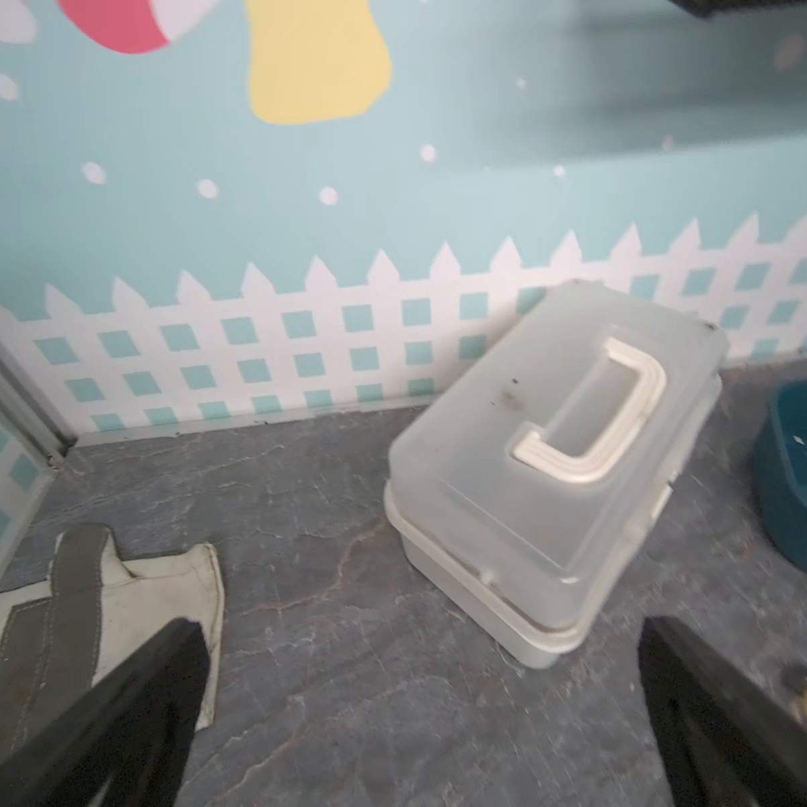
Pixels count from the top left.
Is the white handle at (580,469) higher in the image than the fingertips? yes
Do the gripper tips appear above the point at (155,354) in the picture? no
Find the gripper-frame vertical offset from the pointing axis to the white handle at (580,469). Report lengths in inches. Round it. 3 down
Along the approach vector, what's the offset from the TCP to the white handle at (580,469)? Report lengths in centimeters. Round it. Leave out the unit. 16
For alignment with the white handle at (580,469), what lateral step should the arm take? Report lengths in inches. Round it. 4 right
